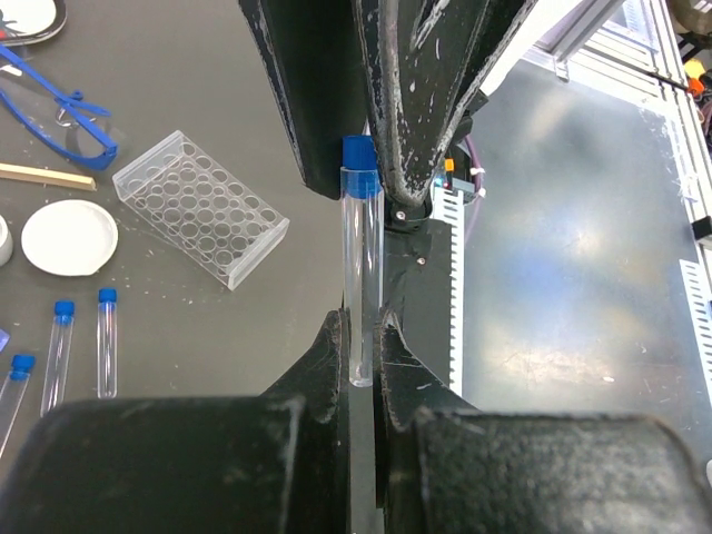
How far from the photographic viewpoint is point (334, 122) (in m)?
0.126

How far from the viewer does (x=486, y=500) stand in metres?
0.030

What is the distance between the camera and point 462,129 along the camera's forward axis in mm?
399

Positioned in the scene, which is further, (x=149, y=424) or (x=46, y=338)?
(x=46, y=338)

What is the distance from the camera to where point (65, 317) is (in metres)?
0.334

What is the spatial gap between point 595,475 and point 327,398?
0.169 ft

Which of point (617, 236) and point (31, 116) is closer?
point (31, 116)

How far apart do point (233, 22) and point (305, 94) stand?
482 mm

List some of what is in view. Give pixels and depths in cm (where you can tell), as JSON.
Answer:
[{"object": "tan stick", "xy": [45, 176], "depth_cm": 36.4}, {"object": "white dish", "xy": [69, 236], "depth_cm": 34.9}, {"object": "clear tube", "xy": [362, 256]}]

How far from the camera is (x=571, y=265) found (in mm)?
536

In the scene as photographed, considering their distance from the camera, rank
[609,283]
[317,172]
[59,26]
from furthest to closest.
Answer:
[609,283], [59,26], [317,172]

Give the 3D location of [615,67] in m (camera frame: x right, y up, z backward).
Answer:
(0.443, 0.350, -0.749)

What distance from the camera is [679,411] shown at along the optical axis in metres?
0.501

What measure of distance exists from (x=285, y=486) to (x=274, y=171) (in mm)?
442

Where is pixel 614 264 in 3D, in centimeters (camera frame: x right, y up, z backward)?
(33.0, 0.5, -56.2)

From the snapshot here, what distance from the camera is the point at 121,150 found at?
15.99 inches

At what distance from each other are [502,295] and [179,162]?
365mm

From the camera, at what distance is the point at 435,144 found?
108 mm
